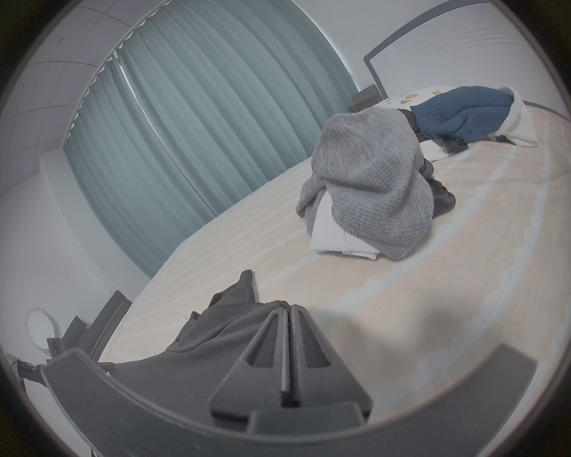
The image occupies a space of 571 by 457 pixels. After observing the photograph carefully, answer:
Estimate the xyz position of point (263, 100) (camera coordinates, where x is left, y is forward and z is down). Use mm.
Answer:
(165, 989, -1010)

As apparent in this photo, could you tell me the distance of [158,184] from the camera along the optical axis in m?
1.212

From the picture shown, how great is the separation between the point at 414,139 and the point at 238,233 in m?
0.433

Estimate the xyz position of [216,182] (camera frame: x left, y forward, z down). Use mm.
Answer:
(601, 1263, -410)

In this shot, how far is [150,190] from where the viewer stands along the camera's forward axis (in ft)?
4.041

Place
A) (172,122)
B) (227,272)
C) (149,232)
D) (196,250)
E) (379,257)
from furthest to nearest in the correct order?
1. (149,232)
2. (172,122)
3. (196,250)
4. (227,272)
5. (379,257)

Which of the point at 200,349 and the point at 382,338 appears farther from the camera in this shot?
the point at 200,349

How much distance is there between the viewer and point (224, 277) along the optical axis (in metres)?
0.271

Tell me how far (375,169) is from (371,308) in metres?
0.114

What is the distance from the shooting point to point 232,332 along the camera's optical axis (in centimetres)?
12.1

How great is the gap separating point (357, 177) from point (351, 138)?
5.6cm

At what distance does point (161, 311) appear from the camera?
1.006 ft

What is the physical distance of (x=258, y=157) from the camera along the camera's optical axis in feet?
3.924

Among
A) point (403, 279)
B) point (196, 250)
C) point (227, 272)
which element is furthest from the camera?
point (196, 250)

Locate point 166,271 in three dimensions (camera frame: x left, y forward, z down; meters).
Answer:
(0.600, 0.648, 0.217)

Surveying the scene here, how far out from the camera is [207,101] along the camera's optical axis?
3.100 feet

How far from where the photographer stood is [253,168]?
123.3 cm

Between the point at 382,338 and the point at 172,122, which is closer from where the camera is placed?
the point at 382,338

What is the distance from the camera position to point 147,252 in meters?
1.574

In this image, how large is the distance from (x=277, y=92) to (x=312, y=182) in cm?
123.8

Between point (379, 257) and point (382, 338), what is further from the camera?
point (379, 257)

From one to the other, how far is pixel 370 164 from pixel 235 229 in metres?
0.450

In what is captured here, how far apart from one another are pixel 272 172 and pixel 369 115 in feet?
3.838
